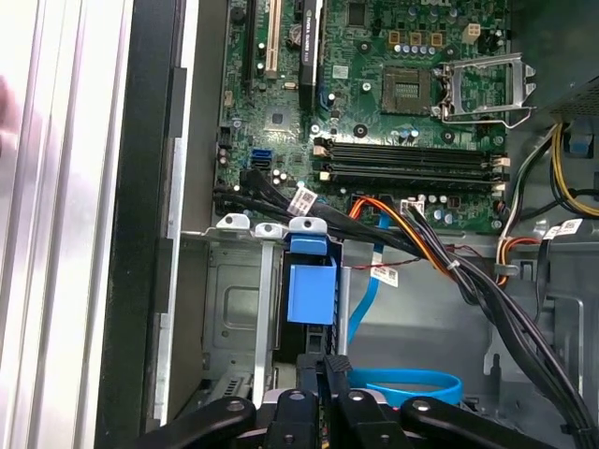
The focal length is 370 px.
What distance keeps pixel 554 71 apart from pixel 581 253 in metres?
0.140

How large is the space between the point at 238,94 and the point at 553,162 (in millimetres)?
263

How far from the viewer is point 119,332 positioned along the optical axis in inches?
5.95

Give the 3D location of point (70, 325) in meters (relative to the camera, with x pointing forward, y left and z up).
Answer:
(0.326, 0.201, -0.086)

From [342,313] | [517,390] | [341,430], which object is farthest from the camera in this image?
[517,390]

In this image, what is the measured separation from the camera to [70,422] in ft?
1.054

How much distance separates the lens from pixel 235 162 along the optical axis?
1.029 ft

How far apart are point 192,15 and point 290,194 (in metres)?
0.164

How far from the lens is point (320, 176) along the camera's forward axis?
293 millimetres

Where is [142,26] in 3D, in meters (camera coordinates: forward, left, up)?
(0.159, 0.067, 0.088)

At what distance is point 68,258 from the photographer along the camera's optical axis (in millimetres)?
330

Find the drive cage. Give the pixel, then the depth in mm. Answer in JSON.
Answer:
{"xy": [235, 310], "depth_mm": 320}

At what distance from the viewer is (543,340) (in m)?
0.218

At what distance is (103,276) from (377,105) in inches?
11.18

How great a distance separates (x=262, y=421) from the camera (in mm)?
106

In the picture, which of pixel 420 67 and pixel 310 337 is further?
pixel 420 67

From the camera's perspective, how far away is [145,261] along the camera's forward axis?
0.153m

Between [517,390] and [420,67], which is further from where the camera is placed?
[420,67]
